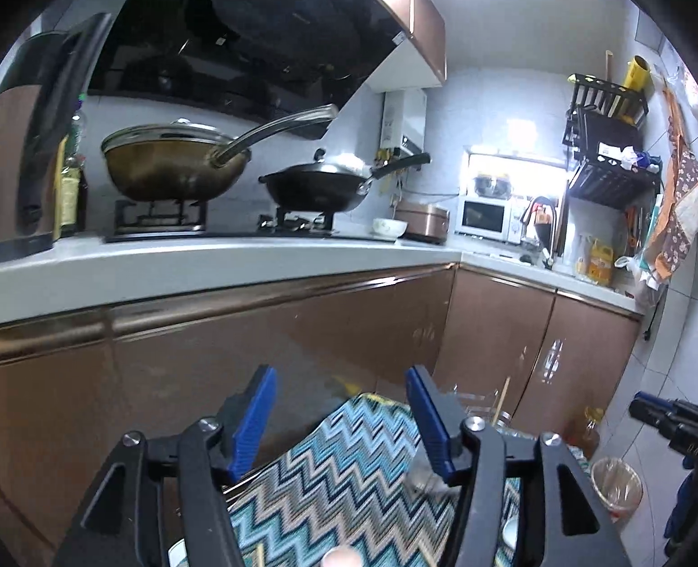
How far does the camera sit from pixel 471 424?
75 millimetres

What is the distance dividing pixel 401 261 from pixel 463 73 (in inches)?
71.32

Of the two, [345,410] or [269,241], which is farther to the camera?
[345,410]

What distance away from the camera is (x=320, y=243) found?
0.41 metres

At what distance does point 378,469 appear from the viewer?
0.39 meters

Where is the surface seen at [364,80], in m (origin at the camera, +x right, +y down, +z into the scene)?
(0.065, -0.785, 0.853)

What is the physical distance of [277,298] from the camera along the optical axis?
1.164 feet

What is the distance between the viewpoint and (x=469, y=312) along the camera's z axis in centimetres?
111.6

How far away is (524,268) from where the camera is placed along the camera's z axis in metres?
0.95

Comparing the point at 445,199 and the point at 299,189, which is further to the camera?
the point at 445,199

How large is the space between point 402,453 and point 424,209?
129.4 cm

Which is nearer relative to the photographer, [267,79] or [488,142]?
[267,79]

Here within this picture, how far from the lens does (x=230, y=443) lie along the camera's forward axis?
68 mm

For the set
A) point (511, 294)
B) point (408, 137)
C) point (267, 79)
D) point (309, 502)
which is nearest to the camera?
point (309, 502)

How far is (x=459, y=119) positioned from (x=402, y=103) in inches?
19.45

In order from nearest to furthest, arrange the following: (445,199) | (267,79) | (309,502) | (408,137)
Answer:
(309,502) → (267,79) → (408,137) → (445,199)

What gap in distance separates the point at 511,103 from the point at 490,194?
69.2cm

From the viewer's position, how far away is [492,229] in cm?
147.4

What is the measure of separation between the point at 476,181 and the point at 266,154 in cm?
125.2

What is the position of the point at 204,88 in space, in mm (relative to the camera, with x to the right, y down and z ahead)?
(-412, -577, 576)

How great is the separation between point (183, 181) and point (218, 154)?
0.08 metres

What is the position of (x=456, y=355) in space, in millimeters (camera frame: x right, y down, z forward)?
(492, 321, 1160)

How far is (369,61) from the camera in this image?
2.535 feet
